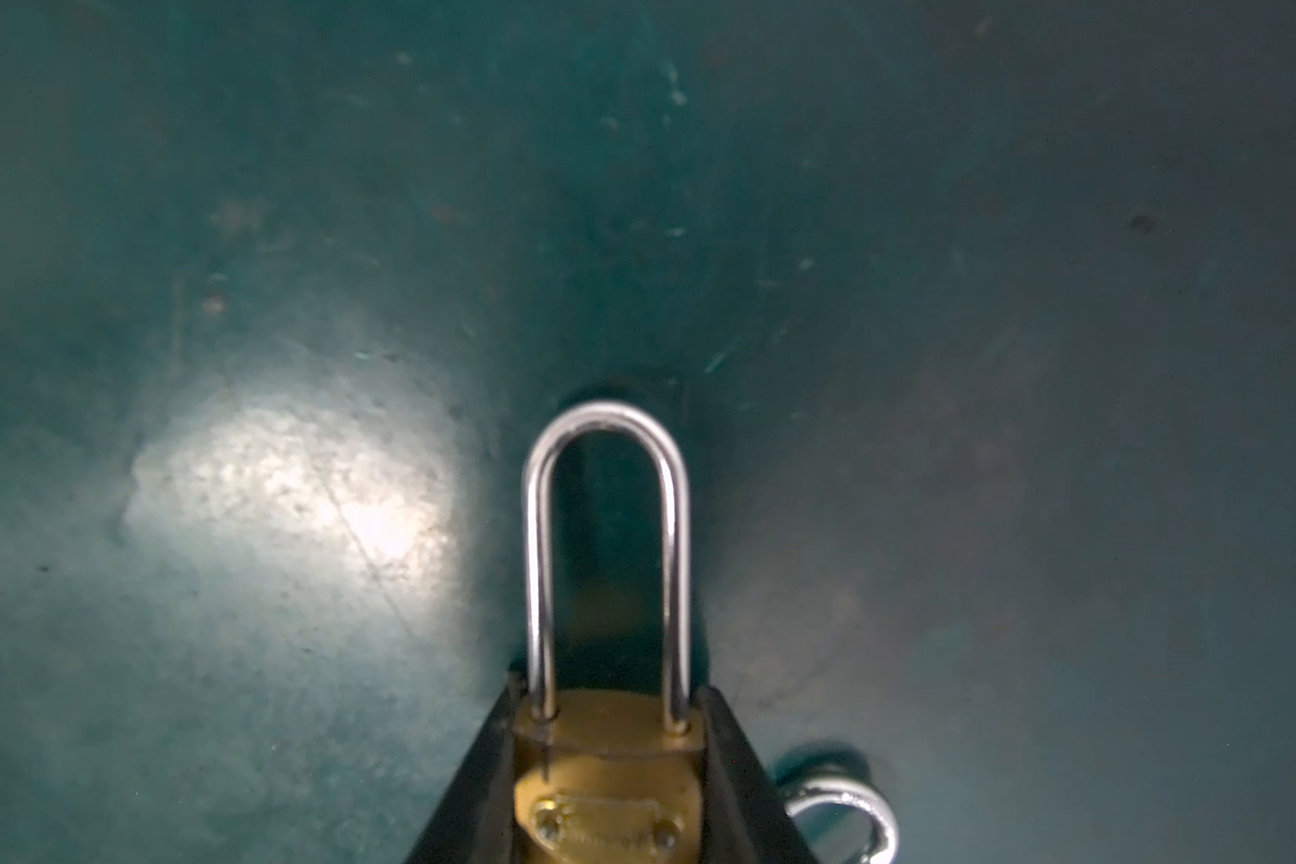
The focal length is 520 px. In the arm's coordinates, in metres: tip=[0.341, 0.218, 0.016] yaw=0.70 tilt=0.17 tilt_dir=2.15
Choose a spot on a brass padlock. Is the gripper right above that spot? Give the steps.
Brass padlock: pixel (603, 809)
Going straight down, the gripper lands at: (604, 719)
Offset right in the picture ≈ -0.001 m
Offset up in the picture ≈ 0.002 m
Picture right, in the arm's axes = (cos(yaw), sin(yaw)) = (cos(0.70), sin(0.70)) = (0.765, 0.644)
Picture up, in the arm's axes = (-sin(yaw), cos(yaw)) = (-0.644, 0.765)
Move = offset right × picture right + offset up × picture up = -0.001 × (0.765, 0.644) + 0.002 × (-0.644, 0.765) = (-0.002, 0.001) m
New position = tip + move = (0.341, 0.218) + (-0.002, 0.001) = (0.339, 0.219) m
Distance to move = √((-0.002)² + 0.001²) = 0.002 m
Lined up (within 0.02 m)? 0.002 < 0.02, so yes
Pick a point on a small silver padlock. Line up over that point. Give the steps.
Small silver padlock: pixel (847, 824)
Going straight down, the gripper lands at: (604, 719)
Offset right in the picture ≈ 0.053 m
Offset up in the picture ≈ -0.034 m
Picture right, in the arm's axes = (cos(yaw), sin(yaw)) = (cos(0.70), sin(0.70)) = (0.765, 0.644)
Picture up, in the arm's axes = (-sin(yaw), cos(yaw)) = (-0.644, 0.765)
Move = offset right × picture right + offset up × picture up = 0.053 × (0.765, 0.644) + (-0.034) × (-0.644, 0.765) = (0.062, 0.008) m
New position = tip + move = (0.341, 0.218) + (0.062, 0.008) = (0.403, 0.226) m
Distance to move = √(0.062² + 0.008²) = 0.063 m
Lined up before moving (within 0.02 m)? 0.063 ≥ 0.02, so no
